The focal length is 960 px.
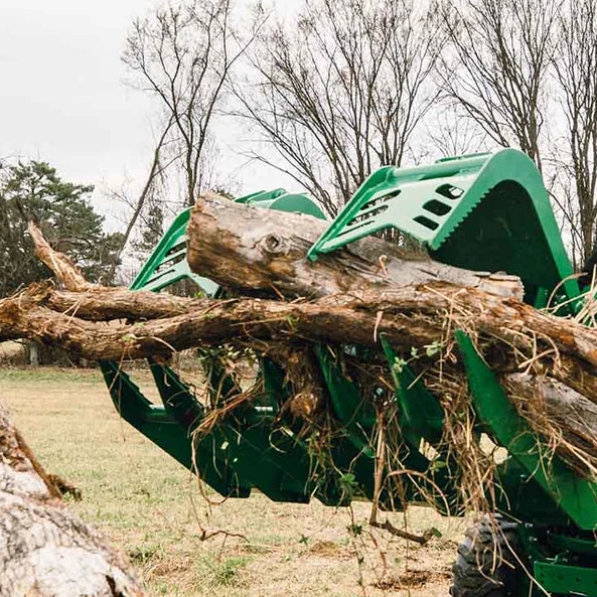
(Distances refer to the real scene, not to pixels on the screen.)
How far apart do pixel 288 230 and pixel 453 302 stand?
79cm

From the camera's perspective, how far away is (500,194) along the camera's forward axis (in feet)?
11.3

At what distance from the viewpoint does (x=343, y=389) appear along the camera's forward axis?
11.5 feet

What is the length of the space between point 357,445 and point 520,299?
2.75 feet

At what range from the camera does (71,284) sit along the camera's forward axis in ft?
13.8

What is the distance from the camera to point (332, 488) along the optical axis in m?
4.07

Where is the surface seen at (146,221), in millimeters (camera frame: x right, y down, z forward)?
(-5122, -2578, 32748)

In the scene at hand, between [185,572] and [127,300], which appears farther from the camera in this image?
[185,572]

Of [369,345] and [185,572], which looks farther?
[185,572]

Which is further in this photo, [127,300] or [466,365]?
[127,300]

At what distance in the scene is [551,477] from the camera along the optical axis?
3.36m

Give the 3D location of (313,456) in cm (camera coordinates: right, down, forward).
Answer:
(6, 62, 377)

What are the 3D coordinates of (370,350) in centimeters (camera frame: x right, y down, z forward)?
(26, 19, 346)

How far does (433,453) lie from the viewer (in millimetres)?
3954

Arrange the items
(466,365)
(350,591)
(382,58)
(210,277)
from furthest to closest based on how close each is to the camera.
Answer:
(382,58) → (350,591) → (210,277) → (466,365)

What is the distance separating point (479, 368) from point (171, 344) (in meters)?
1.21

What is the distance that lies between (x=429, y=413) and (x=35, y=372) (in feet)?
90.0

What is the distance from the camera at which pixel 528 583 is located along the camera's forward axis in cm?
461

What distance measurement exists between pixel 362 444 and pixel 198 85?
28.2 meters

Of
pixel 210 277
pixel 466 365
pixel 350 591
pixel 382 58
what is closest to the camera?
pixel 466 365

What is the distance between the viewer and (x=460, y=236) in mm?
3480

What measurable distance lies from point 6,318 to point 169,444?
3.04 ft

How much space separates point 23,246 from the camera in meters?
34.9
